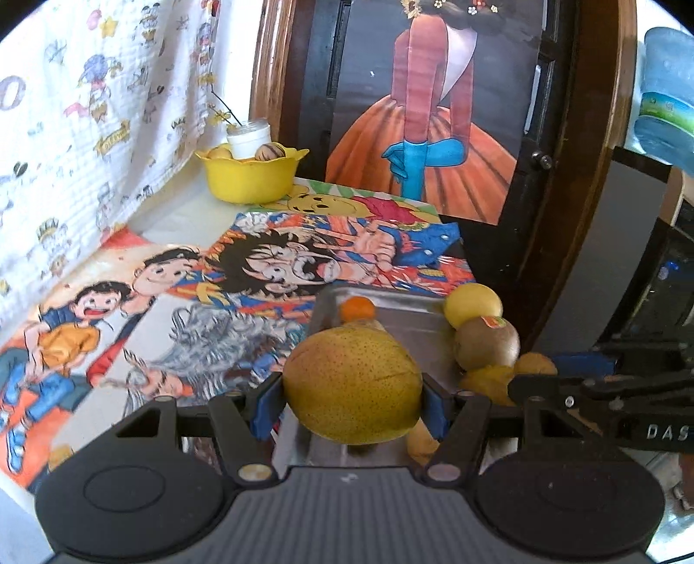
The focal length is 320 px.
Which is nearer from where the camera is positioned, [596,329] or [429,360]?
[429,360]

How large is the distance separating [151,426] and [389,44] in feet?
3.24

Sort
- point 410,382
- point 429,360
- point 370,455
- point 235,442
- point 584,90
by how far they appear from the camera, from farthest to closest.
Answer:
point 584,90 → point 429,360 → point 370,455 → point 410,382 → point 235,442

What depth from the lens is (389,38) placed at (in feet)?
2.23

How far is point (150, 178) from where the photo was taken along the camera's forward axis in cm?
39.4

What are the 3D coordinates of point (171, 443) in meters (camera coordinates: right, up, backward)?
(-0.044, -0.035, -0.065)

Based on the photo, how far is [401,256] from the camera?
0.46m

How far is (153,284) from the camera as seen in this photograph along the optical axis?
0.33 meters

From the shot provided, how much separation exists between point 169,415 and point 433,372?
239mm

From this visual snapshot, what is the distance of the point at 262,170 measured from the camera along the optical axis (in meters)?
0.50

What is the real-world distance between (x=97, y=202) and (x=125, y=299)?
12.6cm

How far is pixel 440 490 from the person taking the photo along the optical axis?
5.2 cm

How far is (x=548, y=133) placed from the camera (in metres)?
0.81

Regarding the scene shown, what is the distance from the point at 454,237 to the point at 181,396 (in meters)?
0.45

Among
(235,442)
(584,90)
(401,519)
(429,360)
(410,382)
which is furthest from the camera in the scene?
(584,90)

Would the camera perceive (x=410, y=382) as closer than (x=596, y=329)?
Yes

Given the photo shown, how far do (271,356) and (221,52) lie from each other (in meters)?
0.67

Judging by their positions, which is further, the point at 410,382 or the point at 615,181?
the point at 615,181

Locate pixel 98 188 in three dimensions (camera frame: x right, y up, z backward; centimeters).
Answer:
(-29.6, 13.2, -27.5)

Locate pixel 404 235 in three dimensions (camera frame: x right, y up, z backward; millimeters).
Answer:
(86, 102, -495)

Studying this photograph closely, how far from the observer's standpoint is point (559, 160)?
816 mm

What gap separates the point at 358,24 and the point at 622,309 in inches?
39.46

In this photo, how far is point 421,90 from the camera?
766mm
